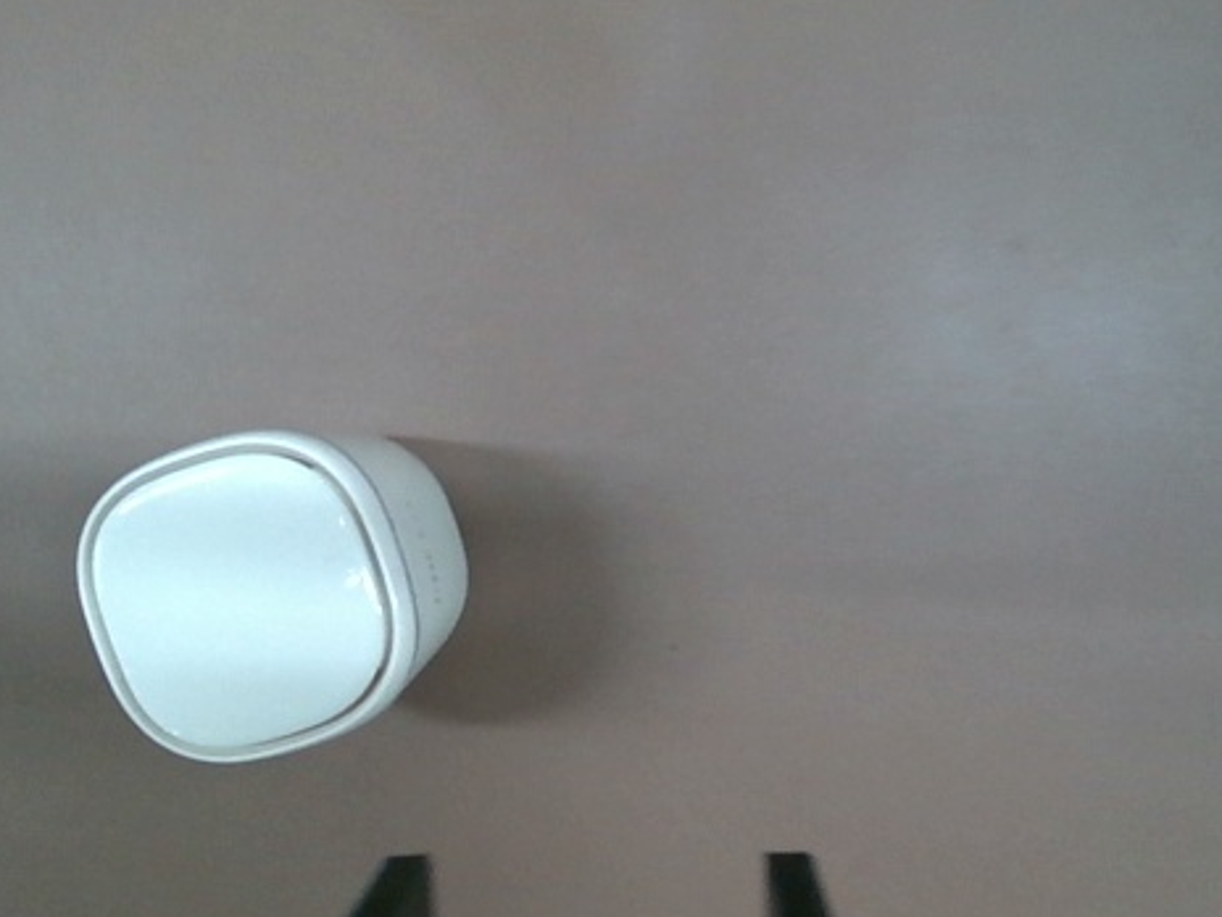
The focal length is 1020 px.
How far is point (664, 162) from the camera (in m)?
0.505
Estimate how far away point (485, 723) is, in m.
0.549
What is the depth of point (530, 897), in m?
0.562
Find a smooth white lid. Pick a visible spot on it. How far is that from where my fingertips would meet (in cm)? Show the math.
Where the fingertips would meet: pixel (606, 875), depth ≈ 15.5 cm
Smooth white lid: pixel (233, 583), depth ≈ 40.6 cm
Forward = object depth - fingertip depth = 40.6 - 15.5 = 25.1 cm
Right of the fingertips ≈ -16.6 cm
Down from the fingertips ≈ -3.0 cm
Total distance = sqrt(forward^2 + right^2 + down^2) = sqrt(25.1^2 + (-16.6)^2 + (-3.0)^2) = 30.2 cm
